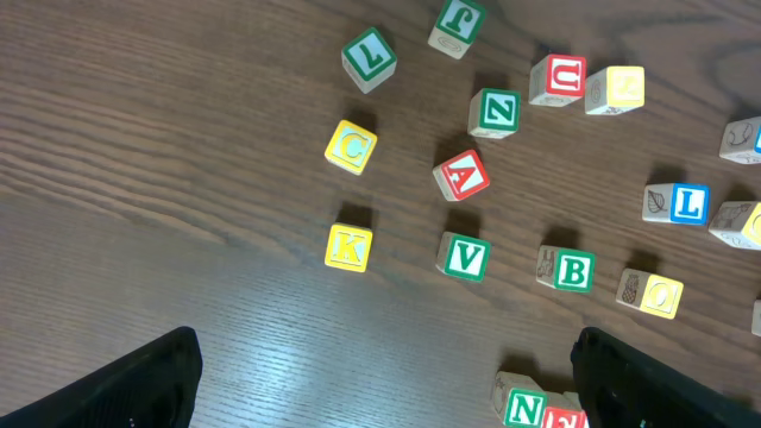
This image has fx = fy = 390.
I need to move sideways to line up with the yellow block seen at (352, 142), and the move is 0.9 inches left.
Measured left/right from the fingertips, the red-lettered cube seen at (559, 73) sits 5.2 inches right.
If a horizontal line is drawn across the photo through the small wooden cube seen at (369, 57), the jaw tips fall below it.
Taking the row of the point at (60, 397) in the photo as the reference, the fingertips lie above it.
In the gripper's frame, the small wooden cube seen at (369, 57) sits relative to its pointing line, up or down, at 2.0 inches up.
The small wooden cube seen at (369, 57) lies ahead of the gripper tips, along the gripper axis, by 8.9 inches.
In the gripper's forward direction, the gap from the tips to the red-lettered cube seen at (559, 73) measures 9.2 inches.
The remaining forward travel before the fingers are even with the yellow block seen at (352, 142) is 7.9 inches.
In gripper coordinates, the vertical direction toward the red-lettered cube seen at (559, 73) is up.
